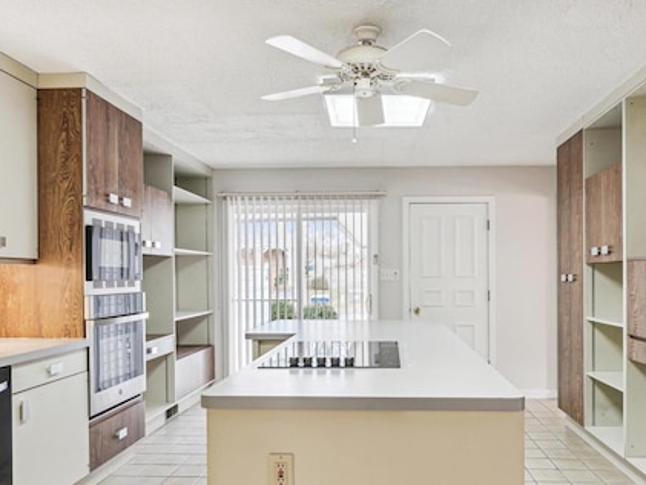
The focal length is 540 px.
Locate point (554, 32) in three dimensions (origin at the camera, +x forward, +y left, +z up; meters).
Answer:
(2.48, -1.08, 0.97)

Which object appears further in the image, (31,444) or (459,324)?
(459,324)

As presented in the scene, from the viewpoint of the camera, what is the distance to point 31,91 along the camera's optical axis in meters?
3.13

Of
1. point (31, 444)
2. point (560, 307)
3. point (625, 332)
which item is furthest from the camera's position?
point (560, 307)

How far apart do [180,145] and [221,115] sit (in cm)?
107

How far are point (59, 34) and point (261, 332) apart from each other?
6.15 ft

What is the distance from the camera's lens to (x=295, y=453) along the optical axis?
164 cm

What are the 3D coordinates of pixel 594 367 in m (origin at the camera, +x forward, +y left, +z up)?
(3.71, -1.96, -0.90)

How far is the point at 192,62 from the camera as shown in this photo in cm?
294

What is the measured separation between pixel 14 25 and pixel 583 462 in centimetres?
395

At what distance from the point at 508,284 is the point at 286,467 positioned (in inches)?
167

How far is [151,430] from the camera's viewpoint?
164 inches

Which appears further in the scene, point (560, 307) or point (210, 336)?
point (210, 336)

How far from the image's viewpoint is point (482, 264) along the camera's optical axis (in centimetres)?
539

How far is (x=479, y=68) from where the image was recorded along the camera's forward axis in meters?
2.91

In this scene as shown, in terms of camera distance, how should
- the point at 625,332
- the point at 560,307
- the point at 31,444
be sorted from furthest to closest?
the point at 560,307
the point at 625,332
the point at 31,444

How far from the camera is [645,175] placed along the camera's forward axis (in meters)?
3.04

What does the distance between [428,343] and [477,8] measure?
155 centimetres

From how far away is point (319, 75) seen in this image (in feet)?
10.1

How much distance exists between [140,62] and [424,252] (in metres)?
3.36

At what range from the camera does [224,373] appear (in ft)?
18.8

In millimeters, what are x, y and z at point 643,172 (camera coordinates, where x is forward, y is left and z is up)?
(3044, -1880, 409)

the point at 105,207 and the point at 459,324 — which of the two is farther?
the point at 459,324
